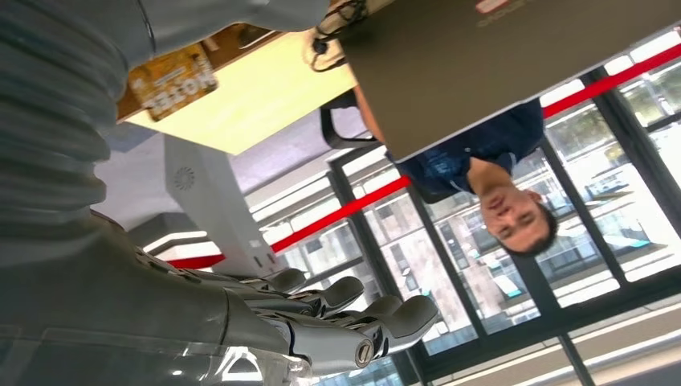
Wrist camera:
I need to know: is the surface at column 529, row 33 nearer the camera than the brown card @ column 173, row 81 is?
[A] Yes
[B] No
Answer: [B]
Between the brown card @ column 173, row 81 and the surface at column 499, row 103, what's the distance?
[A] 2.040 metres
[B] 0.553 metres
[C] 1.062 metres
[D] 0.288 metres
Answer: [D]
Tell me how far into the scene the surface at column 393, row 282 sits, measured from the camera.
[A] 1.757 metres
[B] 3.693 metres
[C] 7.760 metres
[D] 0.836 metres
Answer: [B]
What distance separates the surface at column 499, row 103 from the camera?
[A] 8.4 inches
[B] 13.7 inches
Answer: [B]
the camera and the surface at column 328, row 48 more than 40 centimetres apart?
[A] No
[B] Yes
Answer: [B]
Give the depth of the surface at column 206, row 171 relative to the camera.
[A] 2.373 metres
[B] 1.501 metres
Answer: [B]
